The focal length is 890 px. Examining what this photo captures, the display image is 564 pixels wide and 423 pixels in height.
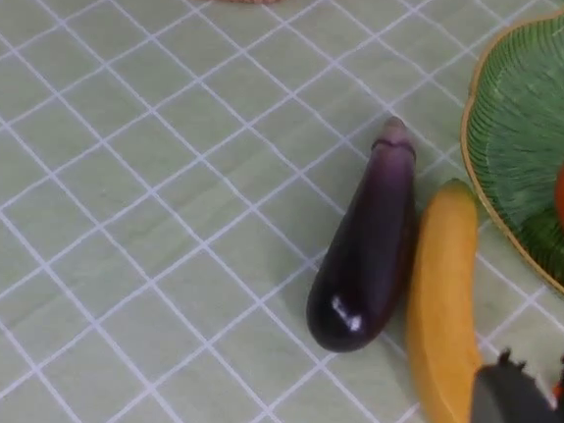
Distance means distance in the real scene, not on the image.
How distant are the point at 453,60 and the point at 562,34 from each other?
0.223ft

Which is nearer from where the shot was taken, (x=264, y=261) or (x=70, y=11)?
(x=264, y=261)

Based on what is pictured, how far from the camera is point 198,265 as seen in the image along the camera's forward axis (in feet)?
1.66

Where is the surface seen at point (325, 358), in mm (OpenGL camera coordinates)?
(23, -80, -485)

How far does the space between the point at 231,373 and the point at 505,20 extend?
32.8 cm

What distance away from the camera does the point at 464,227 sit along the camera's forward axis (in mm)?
503

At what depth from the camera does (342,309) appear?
18.30 inches

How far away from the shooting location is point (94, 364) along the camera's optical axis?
468mm

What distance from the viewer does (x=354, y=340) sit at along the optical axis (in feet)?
1.53

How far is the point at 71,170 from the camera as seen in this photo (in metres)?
0.53

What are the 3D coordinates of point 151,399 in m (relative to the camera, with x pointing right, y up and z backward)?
(-0.068, -0.099, -0.461)

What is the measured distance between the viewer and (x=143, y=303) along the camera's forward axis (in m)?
0.49

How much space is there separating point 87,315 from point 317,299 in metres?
0.13

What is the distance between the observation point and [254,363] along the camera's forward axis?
18.83 inches

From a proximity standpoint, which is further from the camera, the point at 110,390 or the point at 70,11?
the point at 70,11

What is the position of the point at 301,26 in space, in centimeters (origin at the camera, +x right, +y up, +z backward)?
(1.3, 12.7, -61.5)

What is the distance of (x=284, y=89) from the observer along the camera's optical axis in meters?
0.58

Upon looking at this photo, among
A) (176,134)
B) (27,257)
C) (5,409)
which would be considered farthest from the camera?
(176,134)

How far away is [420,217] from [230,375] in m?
0.15

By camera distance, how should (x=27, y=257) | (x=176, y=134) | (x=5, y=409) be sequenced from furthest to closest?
(x=176, y=134) → (x=27, y=257) → (x=5, y=409)

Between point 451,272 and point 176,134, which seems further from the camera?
point 176,134

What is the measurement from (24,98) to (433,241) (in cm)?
26.9

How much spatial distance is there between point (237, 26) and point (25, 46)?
5.69 inches
